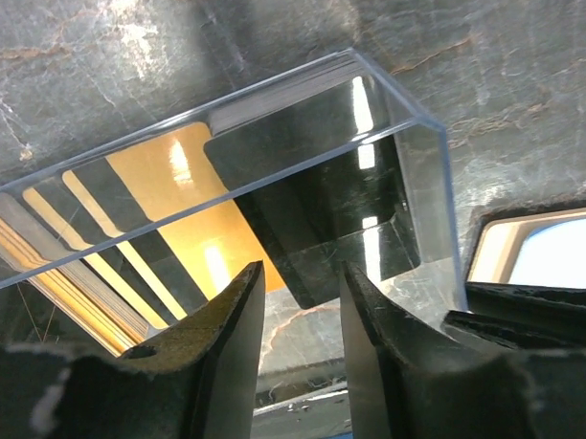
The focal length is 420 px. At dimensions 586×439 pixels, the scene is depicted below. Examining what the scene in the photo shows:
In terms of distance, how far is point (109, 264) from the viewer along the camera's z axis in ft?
0.56

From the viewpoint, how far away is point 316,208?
6.35 inches

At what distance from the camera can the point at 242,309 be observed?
99 millimetres

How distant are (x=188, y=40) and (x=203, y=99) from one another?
19mm

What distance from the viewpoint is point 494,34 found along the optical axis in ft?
0.46

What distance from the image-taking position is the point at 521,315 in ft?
0.38

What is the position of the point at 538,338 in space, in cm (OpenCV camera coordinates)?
(6.4, 3.1, 10.5)

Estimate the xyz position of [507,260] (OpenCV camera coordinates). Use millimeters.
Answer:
(111, 21, 210)

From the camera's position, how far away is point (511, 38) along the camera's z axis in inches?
5.62

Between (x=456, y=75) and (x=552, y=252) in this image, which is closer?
(x=456, y=75)

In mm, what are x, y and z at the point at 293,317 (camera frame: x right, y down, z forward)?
(0, 51, 217)

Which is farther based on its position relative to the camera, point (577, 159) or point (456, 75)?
point (577, 159)

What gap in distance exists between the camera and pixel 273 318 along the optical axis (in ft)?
0.71

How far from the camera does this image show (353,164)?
0.493 feet

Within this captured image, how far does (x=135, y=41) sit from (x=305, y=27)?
5.3 centimetres

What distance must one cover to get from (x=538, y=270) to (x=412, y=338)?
17.3 centimetres

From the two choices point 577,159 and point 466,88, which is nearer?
point 466,88

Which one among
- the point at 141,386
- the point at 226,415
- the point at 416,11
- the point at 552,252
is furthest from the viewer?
the point at 552,252

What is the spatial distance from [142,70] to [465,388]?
13.2cm

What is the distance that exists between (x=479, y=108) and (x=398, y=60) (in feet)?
0.13

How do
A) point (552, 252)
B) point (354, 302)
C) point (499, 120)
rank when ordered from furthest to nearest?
point (552, 252)
point (499, 120)
point (354, 302)

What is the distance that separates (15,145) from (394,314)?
0.14m

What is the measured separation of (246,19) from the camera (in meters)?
0.13
